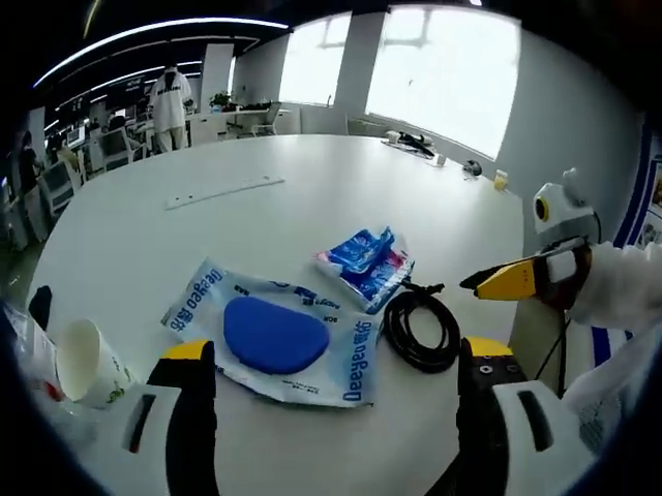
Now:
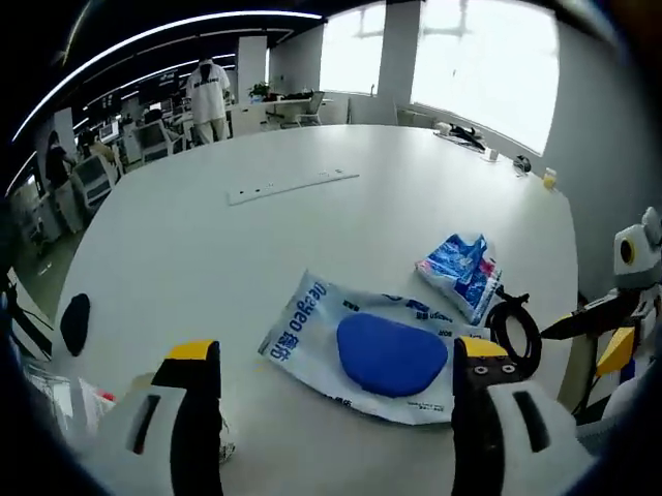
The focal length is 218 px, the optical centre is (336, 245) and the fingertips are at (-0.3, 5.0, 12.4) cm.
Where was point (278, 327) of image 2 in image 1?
[178, 304]
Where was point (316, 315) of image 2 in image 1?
[208, 296]
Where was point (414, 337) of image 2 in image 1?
[296, 320]
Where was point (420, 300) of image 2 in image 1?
[308, 287]
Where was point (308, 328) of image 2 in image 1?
[202, 306]
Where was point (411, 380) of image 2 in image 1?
[288, 360]
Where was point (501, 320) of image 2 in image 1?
[402, 309]
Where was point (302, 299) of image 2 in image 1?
[198, 281]
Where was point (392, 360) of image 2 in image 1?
[269, 338]
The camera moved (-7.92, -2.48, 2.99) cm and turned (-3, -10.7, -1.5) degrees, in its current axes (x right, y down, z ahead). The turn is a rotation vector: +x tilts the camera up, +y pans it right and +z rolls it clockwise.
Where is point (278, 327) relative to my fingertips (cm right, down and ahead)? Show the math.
Same point in image 1: (178, 304)
Lens distortion: too large to triangulate
Estimated depth ≈ 17.9 cm
Right of the camera ≈ -5.1 cm
Down from the camera ≈ 7.3 cm
Offset = (right, down, depth) − fingertips = (-5.1, 7.3, 17.9) − (-0.3, 5.0, 12.4) = (-4.8, 2.3, 5.5) cm
Between the fingers? no
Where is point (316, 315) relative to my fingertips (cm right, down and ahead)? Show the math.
Same point in image 1: (208, 296)
Lens distortion: too large to triangulate
Estimated depth ≈ 19.7 cm
Right of the camera ≈ -1.9 cm
Down from the camera ≈ 6.6 cm
Offset = (right, down, depth) − fingertips = (-1.9, 6.6, 19.7) − (-0.3, 5.0, 12.4) = (-1.6, 1.6, 7.3) cm
Between the fingers? no
